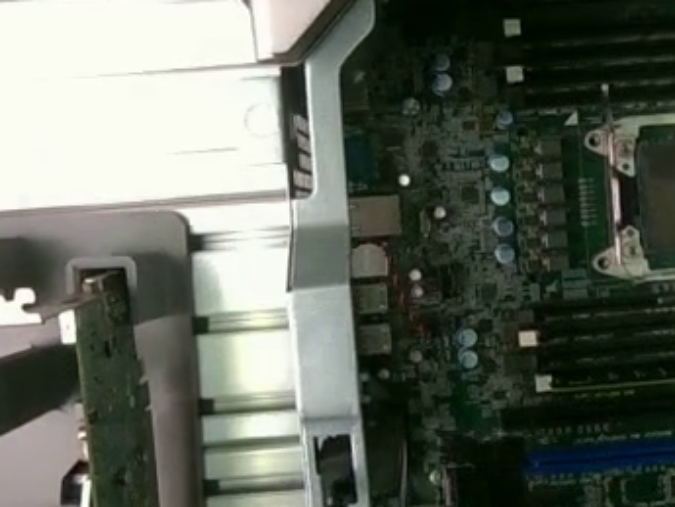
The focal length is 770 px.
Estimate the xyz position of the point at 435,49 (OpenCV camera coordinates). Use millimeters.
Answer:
(44, -92, 344)

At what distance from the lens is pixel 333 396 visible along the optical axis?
0.206 metres

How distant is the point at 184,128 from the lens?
38.0 centimetres

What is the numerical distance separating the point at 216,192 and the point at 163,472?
13.7 centimetres

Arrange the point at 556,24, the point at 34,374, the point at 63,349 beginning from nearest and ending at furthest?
1. the point at 556,24
2. the point at 34,374
3. the point at 63,349

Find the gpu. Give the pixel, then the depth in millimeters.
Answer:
[116, 431], 326 millimeters

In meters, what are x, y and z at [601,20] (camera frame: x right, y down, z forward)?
(0.119, -0.105, 0.333)

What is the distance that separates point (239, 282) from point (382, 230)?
0.298 ft

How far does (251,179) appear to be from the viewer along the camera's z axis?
37.7 cm

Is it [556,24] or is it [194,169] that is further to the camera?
[194,169]

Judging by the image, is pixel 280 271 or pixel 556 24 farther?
pixel 280 271

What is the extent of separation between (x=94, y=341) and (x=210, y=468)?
0.358ft

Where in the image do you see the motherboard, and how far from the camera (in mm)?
(462, 188), 346 mm

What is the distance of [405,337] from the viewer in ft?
1.146

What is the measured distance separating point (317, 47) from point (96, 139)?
0.659ft

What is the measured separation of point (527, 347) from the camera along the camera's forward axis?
33.9cm

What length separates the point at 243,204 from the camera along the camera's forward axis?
1.240 ft

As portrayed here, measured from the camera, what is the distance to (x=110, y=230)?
1.259ft

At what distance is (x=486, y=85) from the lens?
13.32 inches
